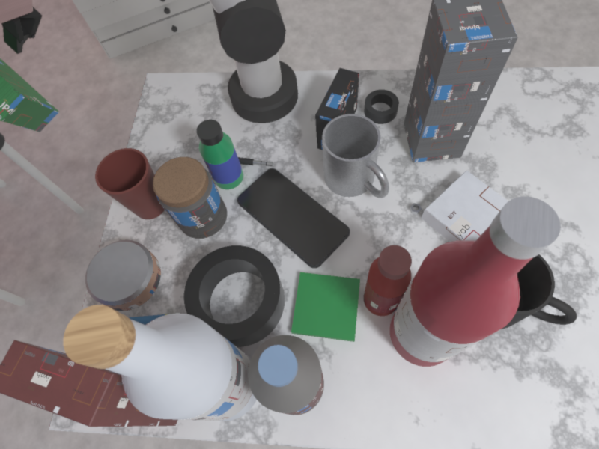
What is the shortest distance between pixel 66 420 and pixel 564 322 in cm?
56.1

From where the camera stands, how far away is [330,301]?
0.51 metres

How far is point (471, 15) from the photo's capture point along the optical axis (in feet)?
1.39

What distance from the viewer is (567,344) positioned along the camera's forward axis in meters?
0.48

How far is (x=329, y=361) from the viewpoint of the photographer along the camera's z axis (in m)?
0.49

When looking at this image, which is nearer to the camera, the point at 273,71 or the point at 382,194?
the point at 382,194

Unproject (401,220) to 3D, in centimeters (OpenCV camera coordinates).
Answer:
(13.5, -0.5, 55.7)

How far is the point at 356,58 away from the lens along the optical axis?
1.86m

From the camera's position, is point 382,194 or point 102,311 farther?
point 382,194

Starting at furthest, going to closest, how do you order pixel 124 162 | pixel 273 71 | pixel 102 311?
pixel 273 71 > pixel 124 162 > pixel 102 311

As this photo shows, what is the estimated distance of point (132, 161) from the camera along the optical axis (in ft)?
1.79

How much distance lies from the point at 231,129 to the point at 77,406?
43.8 centimetres

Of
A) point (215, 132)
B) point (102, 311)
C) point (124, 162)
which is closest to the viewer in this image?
point (102, 311)

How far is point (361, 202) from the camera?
573 mm

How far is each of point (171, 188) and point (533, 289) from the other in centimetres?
42.4

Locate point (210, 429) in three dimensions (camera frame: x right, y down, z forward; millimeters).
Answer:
(-98, 227, 466)

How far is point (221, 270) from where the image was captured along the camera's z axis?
0.52 meters

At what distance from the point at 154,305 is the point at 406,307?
0.32m

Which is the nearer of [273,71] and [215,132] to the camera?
[215,132]

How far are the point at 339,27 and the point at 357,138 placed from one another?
1600mm

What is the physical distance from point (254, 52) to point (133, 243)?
11.18 inches

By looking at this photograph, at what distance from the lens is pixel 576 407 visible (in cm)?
44.9

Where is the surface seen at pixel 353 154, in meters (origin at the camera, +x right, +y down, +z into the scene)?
(0.077, -0.100, 0.602)
